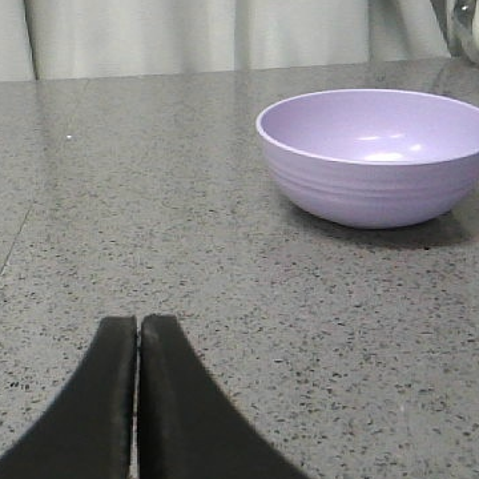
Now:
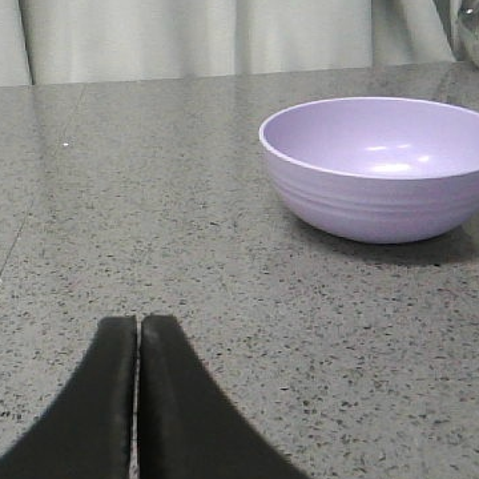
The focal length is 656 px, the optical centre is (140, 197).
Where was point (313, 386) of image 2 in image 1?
[305, 359]
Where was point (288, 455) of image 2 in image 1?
[280, 421]
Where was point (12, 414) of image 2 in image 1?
[21, 384]
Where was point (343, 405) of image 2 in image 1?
[334, 375]
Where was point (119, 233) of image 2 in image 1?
[121, 220]
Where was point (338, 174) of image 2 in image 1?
[331, 161]
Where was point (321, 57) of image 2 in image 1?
[319, 53]
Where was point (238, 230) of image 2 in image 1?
[236, 217]
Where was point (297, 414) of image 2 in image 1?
[290, 384]
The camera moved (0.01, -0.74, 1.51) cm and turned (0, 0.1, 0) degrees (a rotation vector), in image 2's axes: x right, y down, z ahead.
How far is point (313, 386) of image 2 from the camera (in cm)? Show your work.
In image 1: (305, 359)
Lens distortion: small
Without the rotation = (305, 359) rotated by (0, -0.1, 0) degrees = (304, 359)
Parallax in y = 359 - 386 = -27 px
Pixels from centre = 359 - 197 = 162 px
Depth = (focal length · move down - pixels from centre · move ahead) / parallax = (656 · (-0.74) - 162 · 1.51) / (-27) = (-485.44 - 244.62) / (-27) = -730.06 / (-27) = 27.0 cm
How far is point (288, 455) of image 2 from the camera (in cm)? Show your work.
In image 1: (280, 421)
Lens distortion: small
Without the rotation = (280, 421) rotated by (0, -0.1, 0) degrees = (279, 421)
Parallax in y = 421 - 455 = -34 px
Pixels from centre = 421 - 197 = 224 px
Depth = (focal length · move down - pixels from centre · move ahead) / parallax = (656 · (-0.74) - 224 · 1.51) / (-34) = (-485.44 - 338.24) / (-34) = -823.68 / (-34) = 24.2 cm
